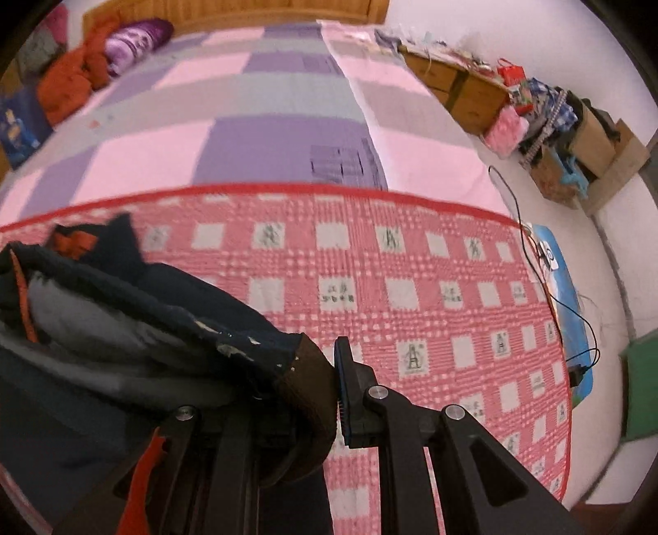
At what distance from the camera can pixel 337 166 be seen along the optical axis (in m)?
0.39

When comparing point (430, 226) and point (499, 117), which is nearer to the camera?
point (430, 226)

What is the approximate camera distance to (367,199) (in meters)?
0.36

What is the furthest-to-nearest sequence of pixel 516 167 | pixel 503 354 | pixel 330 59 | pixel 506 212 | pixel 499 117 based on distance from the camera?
1. pixel 516 167
2. pixel 499 117
3. pixel 330 59
4. pixel 506 212
5. pixel 503 354

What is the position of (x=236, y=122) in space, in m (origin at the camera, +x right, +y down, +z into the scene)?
(-0.175, -0.310, 0.420)

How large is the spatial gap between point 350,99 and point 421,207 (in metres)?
0.36

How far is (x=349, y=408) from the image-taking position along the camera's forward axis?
6.9cm

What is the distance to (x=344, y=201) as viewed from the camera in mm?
353

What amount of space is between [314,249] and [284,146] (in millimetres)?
217

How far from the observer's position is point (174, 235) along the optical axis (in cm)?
29.6

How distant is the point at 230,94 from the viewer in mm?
480

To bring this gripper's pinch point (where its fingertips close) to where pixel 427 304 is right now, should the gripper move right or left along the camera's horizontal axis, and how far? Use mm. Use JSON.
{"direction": "right", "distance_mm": 131}

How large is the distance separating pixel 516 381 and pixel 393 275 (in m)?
0.25

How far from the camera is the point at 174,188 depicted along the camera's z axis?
0.33m

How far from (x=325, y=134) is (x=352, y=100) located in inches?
7.94

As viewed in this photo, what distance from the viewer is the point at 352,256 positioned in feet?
1.03

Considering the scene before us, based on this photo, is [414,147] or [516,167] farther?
[516,167]

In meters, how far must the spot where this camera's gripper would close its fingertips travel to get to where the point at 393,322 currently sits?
0.17

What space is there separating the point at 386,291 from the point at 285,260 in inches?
5.01

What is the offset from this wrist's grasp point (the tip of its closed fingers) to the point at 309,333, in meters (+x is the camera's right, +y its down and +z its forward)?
(-0.016, 0.024, 0.134)

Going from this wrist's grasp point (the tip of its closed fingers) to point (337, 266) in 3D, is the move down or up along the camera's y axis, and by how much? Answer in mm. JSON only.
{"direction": "up", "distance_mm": 48}

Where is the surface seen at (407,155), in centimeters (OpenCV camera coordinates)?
(16.5, -23.6, 43.7)

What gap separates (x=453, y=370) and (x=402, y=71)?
1056 mm

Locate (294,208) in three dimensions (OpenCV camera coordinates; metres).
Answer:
(-0.039, -0.093, 0.336)

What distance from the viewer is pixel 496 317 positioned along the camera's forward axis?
12.15 inches

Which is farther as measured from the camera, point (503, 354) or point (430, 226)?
point (430, 226)

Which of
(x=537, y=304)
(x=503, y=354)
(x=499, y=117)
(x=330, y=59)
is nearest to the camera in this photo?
(x=503, y=354)
